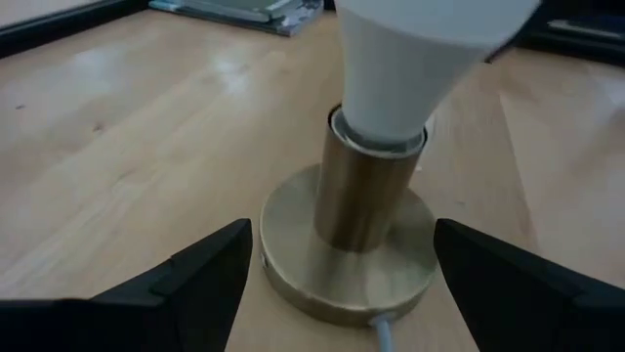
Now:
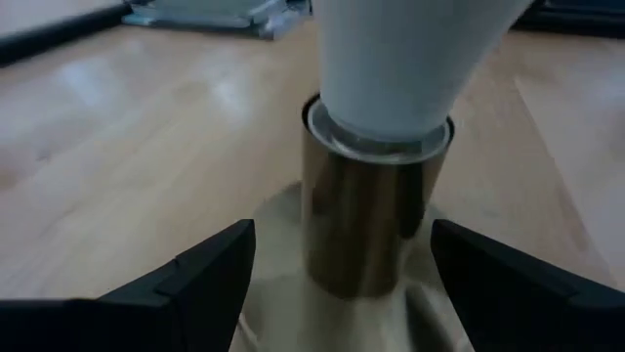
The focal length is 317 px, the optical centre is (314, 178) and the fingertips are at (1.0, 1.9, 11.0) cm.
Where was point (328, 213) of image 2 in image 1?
[336, 190]
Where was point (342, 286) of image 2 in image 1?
[338, 243]
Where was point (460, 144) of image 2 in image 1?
[443, 146]
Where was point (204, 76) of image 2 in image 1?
[224, 68]
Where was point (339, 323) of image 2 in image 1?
[333, 269]
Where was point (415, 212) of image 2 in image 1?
[396, 193]
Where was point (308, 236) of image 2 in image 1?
[319, 206]
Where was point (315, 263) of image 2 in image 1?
[322, 224]
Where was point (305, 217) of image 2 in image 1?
[319, 192]
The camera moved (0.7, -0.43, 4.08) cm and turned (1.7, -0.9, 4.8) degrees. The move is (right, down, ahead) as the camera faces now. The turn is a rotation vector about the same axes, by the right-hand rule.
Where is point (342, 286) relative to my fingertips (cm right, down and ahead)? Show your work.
Same point in image 1: (338, 243)
Lens distortion: small
Corrected for the turn = (338, 243) rotated by (-1.7, 0.9, -4.8) degrees = (349, 250)
Parallax in y = 250 - 286 = -36 px
Pixels from centre = 250 - 178 = 72 px
Depth = (focal length * move down - pixels from centre * move ahead) / parallax = (317 * (-0.43) - 72 * 4.08) / (-36) = (-136.31 - 293.76) / (-36) = -430.07 / (-36) = 11.9 cm
Right of the camera = (x - centre x) * depth / focal length = (342 - 314) * 11.9 / 317 = 1.1 cm
Down from the camera = (y - centre y) * depth / focal length = (286 - 178) * 11.9 / 317 = 4.1 cm
From the fingertips = (right, down, depth) - fingertips = (1.1, 4.1, 11.9) - (1.0, 1.9, 11.0) = (0.1, 2.2, 0.9) cm
Between the fingers? no
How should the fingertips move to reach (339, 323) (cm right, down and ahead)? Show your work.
Same point in image 1: (333, 269)
Lens distortion: small
Corrected for the turn = (333, 269) rotated by (-1.7, 0.9, -4.8) degrees = (346, 277)
Parallax in y = 277 - 323 = -46 px
Pixels from centre = 277 - 178 = 99 px
Depth = (focal length * move down - pixels from centre * move ahead) / parallax = (317 * (-0.43) - 99 * 4.08) / (-46) = (-136.31 - 403.92) / (-46) = -540.23 / (-46) = 11.7 cm
Right of the camera = (x - centre x) * depth / focal length = (339 - 314) * 11.7 / 317 = 0.9 cm
Down from the camera = (y - centre y) * depth / focal length = (323 - 178) * 11.7 / 317 = 5.4 cm
From the fingertips = (right, down, depth) - fingertips = (0.9, 5.4, 11.7) - (1.0, 1.9, 11.0) = (-0.1, 3.5, 0.7) cm
Between the fingers? no
